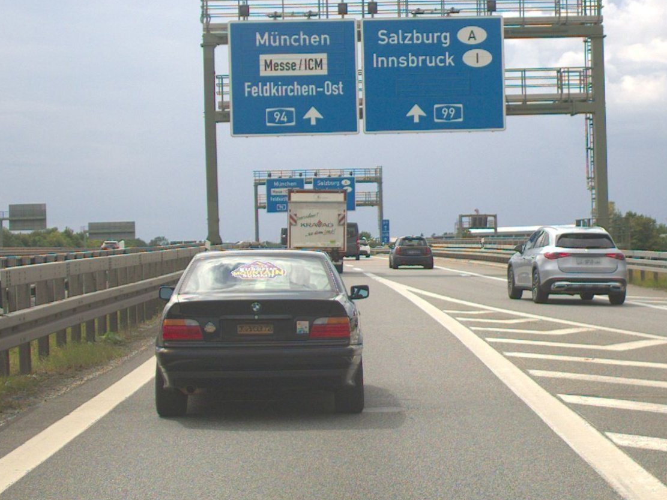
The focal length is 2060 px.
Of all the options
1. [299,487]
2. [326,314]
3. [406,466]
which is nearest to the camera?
[299,487]

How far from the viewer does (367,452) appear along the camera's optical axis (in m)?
14.3

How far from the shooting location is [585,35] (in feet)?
252

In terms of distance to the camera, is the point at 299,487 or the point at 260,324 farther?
the point at 260,324

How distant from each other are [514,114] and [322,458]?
63.3 meters

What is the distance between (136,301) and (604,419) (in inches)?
494

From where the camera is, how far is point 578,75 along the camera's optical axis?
76.5 metres

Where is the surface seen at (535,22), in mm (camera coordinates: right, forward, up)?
(7554, 76990, 8472)

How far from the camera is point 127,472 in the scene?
13.1 meters

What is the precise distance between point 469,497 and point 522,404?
6.28m

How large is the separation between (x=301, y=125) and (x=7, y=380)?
55.4m

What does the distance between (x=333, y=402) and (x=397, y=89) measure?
6097 cm

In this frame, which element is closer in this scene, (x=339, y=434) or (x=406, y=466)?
(x=406, y=466)

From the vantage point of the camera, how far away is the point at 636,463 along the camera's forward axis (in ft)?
43.8

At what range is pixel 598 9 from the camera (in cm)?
7801

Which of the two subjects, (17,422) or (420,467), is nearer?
(420,467)

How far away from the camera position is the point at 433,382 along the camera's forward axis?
20.6m

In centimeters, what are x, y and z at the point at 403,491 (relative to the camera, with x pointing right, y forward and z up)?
(41, 1205, -141)

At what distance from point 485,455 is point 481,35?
63.2m

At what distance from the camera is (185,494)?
1206 cm

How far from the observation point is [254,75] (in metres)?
76.2

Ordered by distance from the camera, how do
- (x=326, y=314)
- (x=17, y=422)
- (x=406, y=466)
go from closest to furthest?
(x=406, y=466) < (x=326, y=314) < (x=17, y=422)

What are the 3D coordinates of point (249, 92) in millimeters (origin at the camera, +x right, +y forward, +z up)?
(-3117, 76180, 5808)
